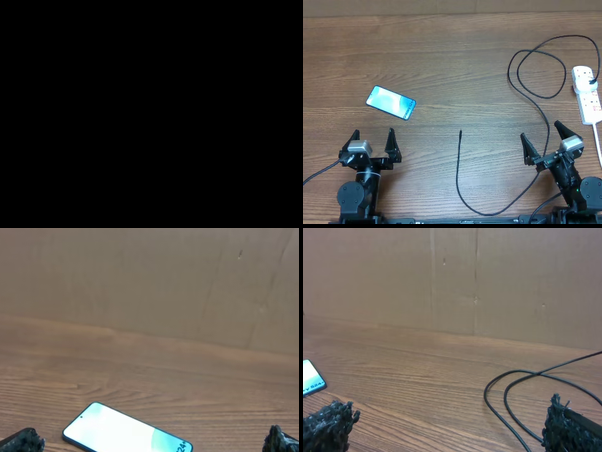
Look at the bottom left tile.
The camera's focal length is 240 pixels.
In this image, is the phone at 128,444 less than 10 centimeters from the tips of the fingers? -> No
